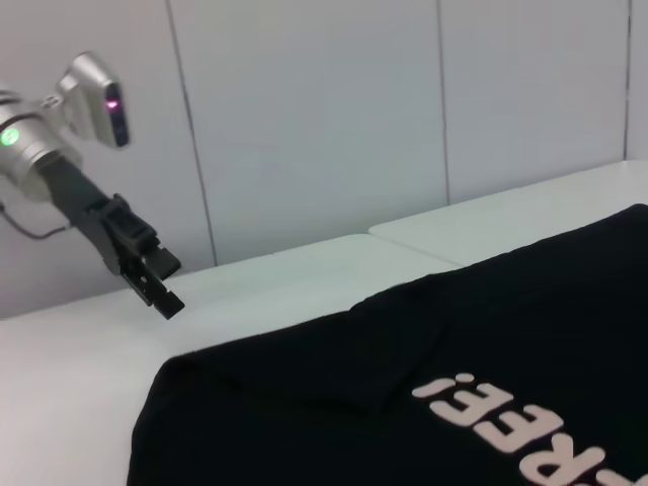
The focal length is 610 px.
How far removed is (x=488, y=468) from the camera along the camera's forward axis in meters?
0.360

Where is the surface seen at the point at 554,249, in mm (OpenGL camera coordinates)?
(262, -6, -722)

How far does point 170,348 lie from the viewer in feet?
1.904

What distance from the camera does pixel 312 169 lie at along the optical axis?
2.941 ft

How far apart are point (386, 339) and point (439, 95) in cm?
54.0

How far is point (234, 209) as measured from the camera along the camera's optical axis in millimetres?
861

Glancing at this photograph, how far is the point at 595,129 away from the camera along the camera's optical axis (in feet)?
3.618

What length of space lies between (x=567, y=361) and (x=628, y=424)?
8.8 centimetres

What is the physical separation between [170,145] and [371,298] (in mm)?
361

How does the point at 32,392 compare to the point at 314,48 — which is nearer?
the point at 32,392

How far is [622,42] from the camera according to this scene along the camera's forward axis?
107.7 centimetres

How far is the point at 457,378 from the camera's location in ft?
1.522

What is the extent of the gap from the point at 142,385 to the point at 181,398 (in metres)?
0.068

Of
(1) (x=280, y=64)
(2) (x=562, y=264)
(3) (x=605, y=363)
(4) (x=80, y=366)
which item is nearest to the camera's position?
(3) (x=605, y=363)

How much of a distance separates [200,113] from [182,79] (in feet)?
0.158

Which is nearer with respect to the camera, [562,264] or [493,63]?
[562,264]

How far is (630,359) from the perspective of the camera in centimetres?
46.7

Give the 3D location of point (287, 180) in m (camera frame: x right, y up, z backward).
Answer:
(-0.062, 0.092, -0.884)

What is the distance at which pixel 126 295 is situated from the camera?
74.1 centimetres

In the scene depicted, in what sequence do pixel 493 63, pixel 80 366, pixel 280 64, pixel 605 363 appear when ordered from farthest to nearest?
1. pixel 493 63
2. pixel 280 64
3. pixel 80 366
4. pixel 605 363

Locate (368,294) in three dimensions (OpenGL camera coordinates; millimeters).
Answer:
(41, -53, -658)

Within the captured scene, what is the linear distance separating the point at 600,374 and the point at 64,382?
1.434 feet

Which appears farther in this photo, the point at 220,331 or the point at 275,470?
the point at 220,331
